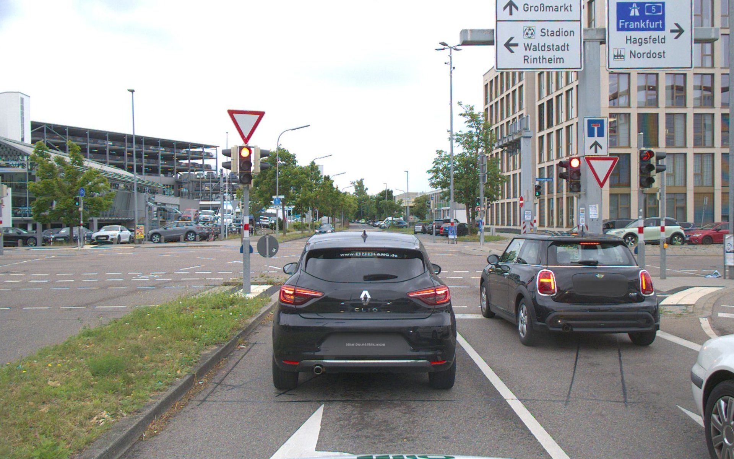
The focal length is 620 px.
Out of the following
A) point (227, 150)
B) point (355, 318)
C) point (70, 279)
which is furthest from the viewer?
point (70, 279)

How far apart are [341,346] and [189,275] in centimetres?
1474

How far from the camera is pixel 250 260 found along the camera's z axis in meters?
25.0

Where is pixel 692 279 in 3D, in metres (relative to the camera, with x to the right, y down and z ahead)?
(9.03, 1.43, 17.42)

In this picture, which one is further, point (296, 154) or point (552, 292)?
point (296, 154)

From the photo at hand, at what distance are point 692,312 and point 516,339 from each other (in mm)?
4319

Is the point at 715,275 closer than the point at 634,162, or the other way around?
the point at 715,275

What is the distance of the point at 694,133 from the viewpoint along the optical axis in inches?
2267

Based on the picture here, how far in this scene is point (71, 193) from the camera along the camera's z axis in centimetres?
4267

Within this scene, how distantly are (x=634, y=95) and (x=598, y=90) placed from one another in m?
3.23

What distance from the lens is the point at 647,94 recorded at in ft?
187

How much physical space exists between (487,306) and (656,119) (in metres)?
53.7

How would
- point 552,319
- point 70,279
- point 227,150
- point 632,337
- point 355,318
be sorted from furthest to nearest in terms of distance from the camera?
1. point 70,279
2. point 227,150
3. point 632,337
4. point 552,319
5. point 355,318

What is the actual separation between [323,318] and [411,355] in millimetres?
817

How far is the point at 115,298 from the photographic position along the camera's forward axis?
13.2 meters

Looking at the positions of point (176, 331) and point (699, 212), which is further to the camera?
point (699, 212)

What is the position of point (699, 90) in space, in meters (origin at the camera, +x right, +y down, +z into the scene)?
(30.48, -12.06, 57.62)

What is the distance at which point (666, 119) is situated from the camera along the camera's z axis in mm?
57131

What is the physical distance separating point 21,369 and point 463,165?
52.5 metres

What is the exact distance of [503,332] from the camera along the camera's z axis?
352 inches

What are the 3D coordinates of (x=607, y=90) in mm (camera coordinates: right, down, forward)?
(21473, -11803, 56490)

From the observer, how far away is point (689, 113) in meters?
57.2

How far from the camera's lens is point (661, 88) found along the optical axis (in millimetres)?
56963
